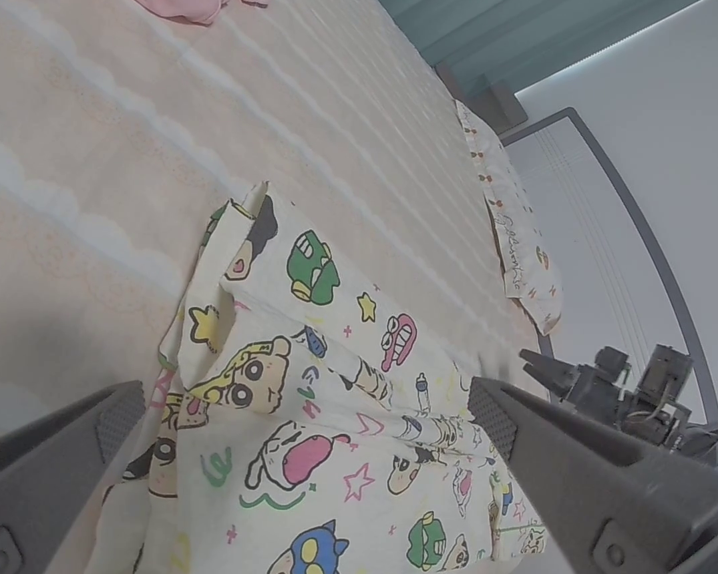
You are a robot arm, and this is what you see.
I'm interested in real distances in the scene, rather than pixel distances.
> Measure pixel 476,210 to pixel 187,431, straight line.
I get 79.1 centimeters.
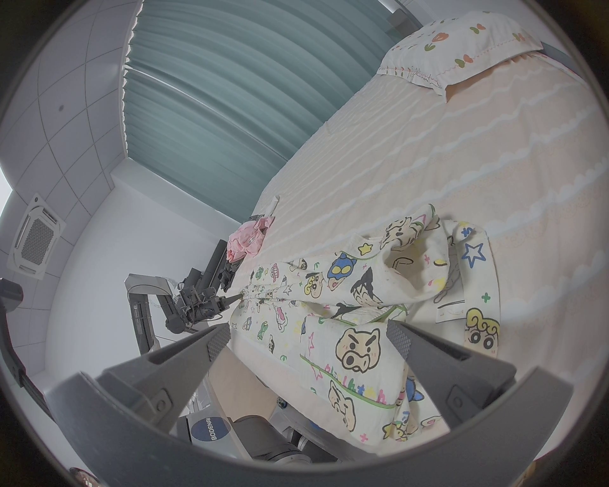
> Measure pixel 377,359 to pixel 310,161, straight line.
I get 82.9 centimeters.
